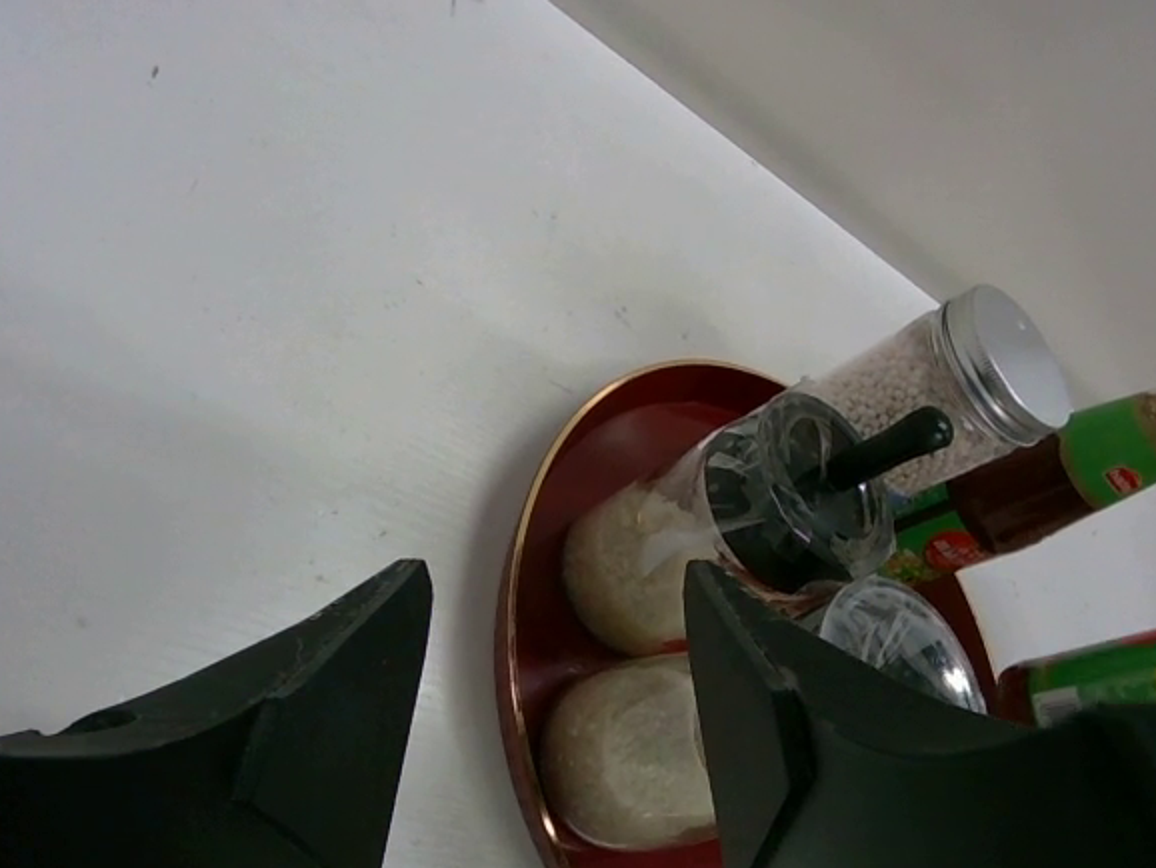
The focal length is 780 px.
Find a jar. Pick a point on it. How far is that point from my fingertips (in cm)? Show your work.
Where the fingertips would meet: at (554, 578), depth ≈ 14.9 cm
Jar: at (975, 359), depth ≈ 25.2 cm
Forward = object depth - fingertip depth = 25.2 - 14.9 = 10.3 cm
Right of the fingertips ≈ 13.4 cm
Down from the fingertips ≈ -6.0 cm
Straight-line distance = sqrt(forward^2 + right^2 + down^2) = sqrt(10.3^2 + 13.4^2 + (-6.0)^2) = 17.9 cm
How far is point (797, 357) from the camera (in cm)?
47.3
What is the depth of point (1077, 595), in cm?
57.3
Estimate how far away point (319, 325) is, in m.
0.291
